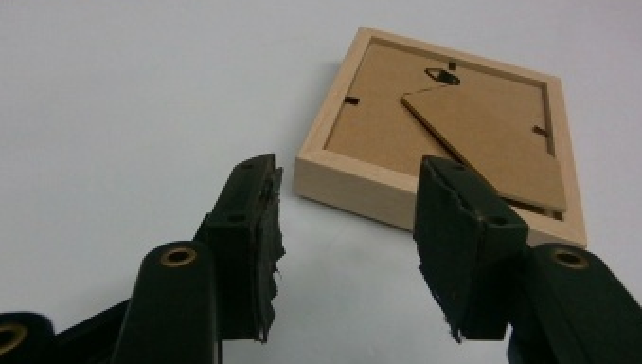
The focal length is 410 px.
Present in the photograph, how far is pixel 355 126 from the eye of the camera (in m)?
0.197

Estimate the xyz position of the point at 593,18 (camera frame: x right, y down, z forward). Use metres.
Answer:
(0.242, -0.146, 0.366)

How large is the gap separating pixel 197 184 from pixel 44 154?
0.078 metres

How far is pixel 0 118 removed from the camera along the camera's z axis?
20.9 centimetres

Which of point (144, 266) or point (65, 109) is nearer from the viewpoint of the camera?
point (144, 266)

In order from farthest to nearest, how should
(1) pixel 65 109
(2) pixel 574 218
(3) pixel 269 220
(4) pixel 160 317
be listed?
(1) pixel 65 109
(2) pixel 574 218
(3) pixel 269 220
(4) pixel 160 317

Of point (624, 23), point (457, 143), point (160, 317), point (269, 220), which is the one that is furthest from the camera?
point (624, 23)

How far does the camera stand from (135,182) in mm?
193

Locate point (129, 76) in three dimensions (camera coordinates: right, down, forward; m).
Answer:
(-0.115, -0.063, 0.243)

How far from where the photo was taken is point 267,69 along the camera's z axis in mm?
263

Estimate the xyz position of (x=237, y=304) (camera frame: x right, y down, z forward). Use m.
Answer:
(-0.016, 0.023, 0.078)

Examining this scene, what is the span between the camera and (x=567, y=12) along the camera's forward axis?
0.368 metres

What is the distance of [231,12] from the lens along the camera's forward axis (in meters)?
0.304

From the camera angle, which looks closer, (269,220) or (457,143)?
(269,220)

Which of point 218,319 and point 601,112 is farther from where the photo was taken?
point 601,112

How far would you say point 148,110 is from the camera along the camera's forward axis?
0.226 meters

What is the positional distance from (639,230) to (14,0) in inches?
16.35

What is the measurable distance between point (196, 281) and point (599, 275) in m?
0.063

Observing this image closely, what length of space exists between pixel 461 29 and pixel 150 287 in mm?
325

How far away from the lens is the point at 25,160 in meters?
0.194

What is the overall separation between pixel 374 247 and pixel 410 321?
3.5 centimetres

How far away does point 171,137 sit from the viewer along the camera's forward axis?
8.46 inches

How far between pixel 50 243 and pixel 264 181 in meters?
0.128
